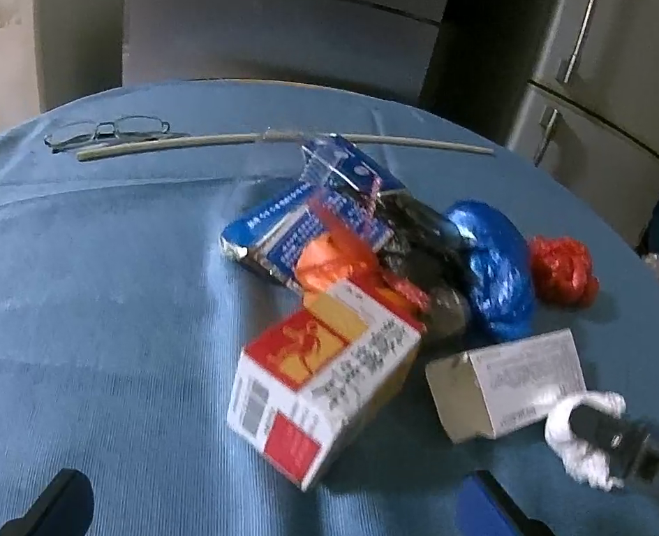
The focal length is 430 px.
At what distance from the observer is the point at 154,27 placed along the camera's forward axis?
0.61 meters

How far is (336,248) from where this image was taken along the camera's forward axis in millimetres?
229

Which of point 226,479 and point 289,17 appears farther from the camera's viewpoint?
point 289,17

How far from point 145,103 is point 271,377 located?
0.46 meters

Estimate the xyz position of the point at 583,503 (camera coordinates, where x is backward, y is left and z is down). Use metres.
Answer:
(-0.181, -0.147, 0.119)

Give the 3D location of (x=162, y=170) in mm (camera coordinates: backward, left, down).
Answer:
(-338, 137, -87)

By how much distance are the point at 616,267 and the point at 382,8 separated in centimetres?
52.8

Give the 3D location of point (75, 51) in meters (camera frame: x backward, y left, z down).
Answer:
(-0.762, 0.537, -0.525)

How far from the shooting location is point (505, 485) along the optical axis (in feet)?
0.59

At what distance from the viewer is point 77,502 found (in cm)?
7.8

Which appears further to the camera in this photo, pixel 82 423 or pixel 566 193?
pixel 566 193

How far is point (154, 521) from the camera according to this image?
0.13 meters

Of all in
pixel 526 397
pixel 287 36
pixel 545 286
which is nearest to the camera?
pixel 526 397

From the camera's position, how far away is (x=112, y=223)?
268mm

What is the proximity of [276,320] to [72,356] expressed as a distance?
10.9 cm

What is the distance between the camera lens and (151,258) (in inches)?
9.74

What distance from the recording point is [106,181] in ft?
1.02

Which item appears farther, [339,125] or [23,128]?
[339,125]

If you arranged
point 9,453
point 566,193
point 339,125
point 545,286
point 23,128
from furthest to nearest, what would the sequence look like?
point 566,193 > point 339,125 > point 23,128 > point 545,286 > point 9,453

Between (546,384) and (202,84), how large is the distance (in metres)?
0.57

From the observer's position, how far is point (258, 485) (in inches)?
6.11

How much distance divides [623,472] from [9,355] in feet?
1.03

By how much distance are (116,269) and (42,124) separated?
30.4 centimetres
